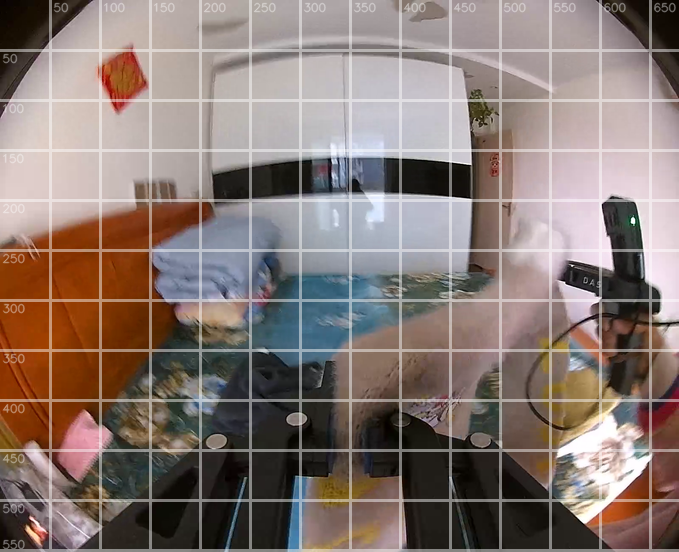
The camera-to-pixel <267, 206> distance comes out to 1.85m.
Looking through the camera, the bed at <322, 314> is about 1.27m away.
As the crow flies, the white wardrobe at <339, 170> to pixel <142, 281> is 1.53m.
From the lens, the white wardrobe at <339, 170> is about 1.79m away.
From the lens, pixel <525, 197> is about 2.43m away.
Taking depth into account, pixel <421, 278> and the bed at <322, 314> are 0.80m apart.
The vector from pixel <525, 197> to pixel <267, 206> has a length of 2.89m.
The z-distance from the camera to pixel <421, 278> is 1.71m.
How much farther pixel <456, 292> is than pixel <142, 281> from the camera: 0.63m.
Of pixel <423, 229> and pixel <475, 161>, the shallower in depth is pixel <423, 229>.
